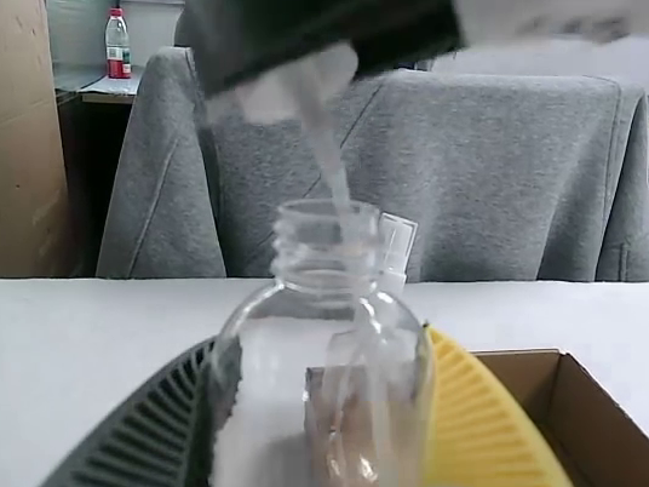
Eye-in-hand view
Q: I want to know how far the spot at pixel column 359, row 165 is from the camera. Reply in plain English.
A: Along the camera's viewing axis, the spot at pixel column 359, row 165 is 45.6 centimetres out.
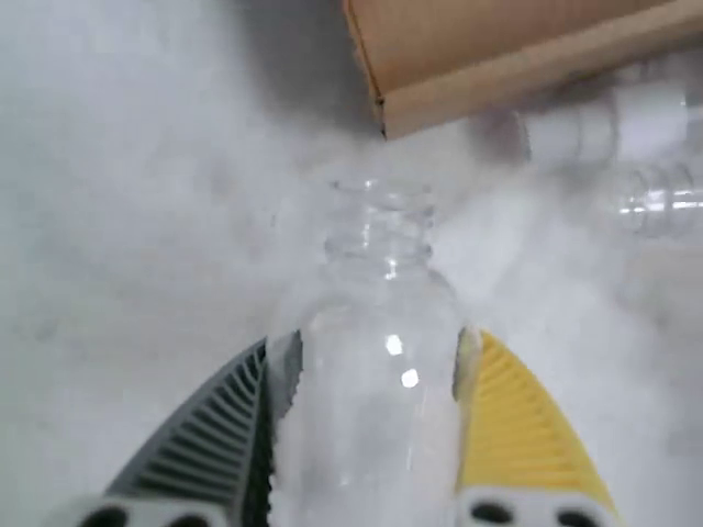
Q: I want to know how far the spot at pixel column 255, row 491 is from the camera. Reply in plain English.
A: Along the camera's viewing axis, the spot at pixel column 255, row 491 is 11.0 centimetres out.
